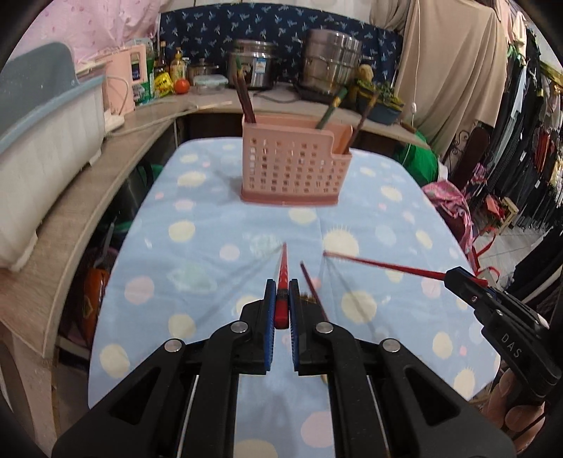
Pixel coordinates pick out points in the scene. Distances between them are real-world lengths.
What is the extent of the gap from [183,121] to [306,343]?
0.94m

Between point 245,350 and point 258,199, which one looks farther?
point 258,199

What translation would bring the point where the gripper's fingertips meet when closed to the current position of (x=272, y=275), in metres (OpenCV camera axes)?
(-0.013, 0.030, 0.164)

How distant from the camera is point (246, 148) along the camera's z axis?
0.32m

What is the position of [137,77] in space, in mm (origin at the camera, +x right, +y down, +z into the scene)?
(-503, -525, 485)

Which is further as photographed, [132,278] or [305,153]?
[305,153]

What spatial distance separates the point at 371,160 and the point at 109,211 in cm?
80.4

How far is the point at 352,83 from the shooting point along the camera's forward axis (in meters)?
0.84

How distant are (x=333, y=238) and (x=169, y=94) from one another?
97.4 centimetres

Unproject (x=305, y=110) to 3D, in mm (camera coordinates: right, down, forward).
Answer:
(89, -458, 750)

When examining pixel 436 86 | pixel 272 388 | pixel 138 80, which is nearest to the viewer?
pixel 272 388

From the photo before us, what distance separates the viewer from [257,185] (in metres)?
0.37

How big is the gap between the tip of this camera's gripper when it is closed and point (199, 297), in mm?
173

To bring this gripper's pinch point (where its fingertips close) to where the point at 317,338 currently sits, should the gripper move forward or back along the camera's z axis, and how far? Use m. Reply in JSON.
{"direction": "back", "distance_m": 0.060}

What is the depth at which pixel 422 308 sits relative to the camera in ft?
0.91

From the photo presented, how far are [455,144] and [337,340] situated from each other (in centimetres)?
170.5

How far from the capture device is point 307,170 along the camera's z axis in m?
0.35

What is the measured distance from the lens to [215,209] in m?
0.37

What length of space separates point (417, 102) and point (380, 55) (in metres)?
0.39

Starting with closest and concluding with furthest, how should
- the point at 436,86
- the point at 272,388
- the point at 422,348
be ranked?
the point at 272,388
the point at 422,348
the point at 436,86

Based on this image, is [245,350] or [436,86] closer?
[245,350]

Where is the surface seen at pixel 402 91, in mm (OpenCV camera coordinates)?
(746, -845, 988)

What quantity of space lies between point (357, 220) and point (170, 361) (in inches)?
15.31

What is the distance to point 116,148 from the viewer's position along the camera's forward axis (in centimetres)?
36.5

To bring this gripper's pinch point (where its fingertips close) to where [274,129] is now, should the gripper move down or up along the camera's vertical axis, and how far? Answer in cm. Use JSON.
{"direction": "up", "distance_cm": 17.7}

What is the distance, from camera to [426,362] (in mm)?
215

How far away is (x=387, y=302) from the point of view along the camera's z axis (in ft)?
0.93
